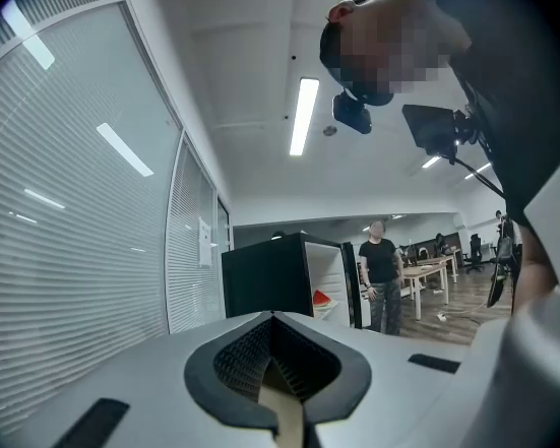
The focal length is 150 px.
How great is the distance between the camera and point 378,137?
9.649 ft

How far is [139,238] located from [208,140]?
1.82 m

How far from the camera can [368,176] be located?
12.258 ft

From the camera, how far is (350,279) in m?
0.64

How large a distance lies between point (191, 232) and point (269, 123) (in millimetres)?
2262

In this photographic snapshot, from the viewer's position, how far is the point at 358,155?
11.132 feet

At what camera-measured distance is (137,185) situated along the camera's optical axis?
614 mm

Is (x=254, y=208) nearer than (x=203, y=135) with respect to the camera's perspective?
No

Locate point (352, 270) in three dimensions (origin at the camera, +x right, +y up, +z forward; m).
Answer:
(0.330, -0.208, 0.649)

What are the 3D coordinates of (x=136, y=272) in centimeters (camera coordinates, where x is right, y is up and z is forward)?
(-68.0, -22.0, 53.9)

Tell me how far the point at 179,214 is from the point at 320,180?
3195 mm

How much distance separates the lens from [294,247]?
380mm

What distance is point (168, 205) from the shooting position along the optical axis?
34.76 inches

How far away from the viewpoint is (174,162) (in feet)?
3.25

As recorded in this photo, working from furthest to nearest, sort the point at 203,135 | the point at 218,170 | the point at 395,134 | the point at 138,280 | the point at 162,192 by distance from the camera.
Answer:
the point at 395,134 → the point at 218,170 → the point at 203,135 → the point at 162,192 → the point at 138,280

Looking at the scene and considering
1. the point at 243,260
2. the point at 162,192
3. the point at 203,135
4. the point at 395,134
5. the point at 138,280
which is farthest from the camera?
the point at 395,134

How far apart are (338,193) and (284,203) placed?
1.33m

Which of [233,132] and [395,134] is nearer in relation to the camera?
[233,132]

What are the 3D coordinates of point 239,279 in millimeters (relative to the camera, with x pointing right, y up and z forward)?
(-134, -184, 476)

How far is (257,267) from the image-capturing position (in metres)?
0.44

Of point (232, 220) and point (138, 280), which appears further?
point (232, 220)

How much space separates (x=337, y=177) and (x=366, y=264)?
97.17 inches

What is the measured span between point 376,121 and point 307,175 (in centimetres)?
189.0
